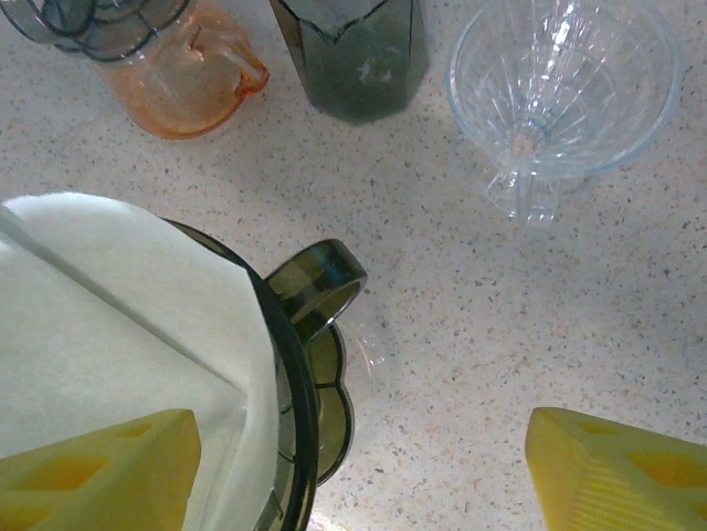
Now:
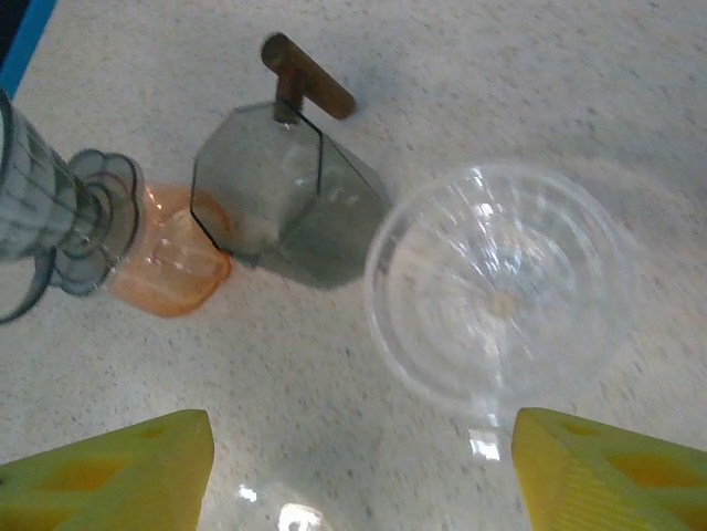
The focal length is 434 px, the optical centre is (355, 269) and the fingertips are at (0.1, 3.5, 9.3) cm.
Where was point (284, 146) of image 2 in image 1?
out of view
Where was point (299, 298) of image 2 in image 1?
[323, 132]
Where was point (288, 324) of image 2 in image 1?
[310, 156]
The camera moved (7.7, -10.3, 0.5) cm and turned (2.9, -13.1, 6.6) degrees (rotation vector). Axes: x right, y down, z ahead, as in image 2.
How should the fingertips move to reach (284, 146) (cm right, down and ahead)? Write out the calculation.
Match in image 1: out of view, so can't triangulate
Estimated depth ≈ 21.4 cm
Right of the camera = (x - centre x) × depth / focal length = (284 - 355) × 21.4 / 434 = -3.5 cm
Down from the camera = (y - centre y) × depth / focal length = (146 - 269) × 21.4 / 434 = -6.1 cm
Offset = (right, down, depth) - fingertips = (-3.5, -6.1, 21.4) - (0.1, 3.5, 9.3) = (-3.6, -9.6, 12.1) cm
Is that point where the fingertips would close? no
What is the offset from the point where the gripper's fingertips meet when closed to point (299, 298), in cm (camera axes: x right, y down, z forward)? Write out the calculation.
Match in image 1: (323, 132)
Lens distortion: small
Without the rotation = (323, 132) rotated by (-2.9, 13.1, -6.6) degrees = (408, 154)
Disparity in y = 154 - 298 = -144 px
Pixels from centre = 154 - 269 = -115 px
Depth = (focal length × move down - pixels from centre × move ahead) / disparity = (434 × (-10.3) - (-115) × 0.5) / (-144) = (-4470.2 - (-57.5)) / (-144) = -4412.7 / (-144) = 30.6 cm
Right of the camera = (x - centre x) × depth / focal length = (299 - 355) × 30.6 / 434 = -3.9 cm
Down from the camera = (y - centre y) × depth / focal length = (298 - 269) × 30.6 / 434 = 2.0 cm
Offset = (right, down, depth) - fingertips = (-3.9, 2.0, 30.6) - (0.1, 3.5, 9.3) = (-4.0, -1.5, 21.3) cm
Is that point where the fingertips would close? no
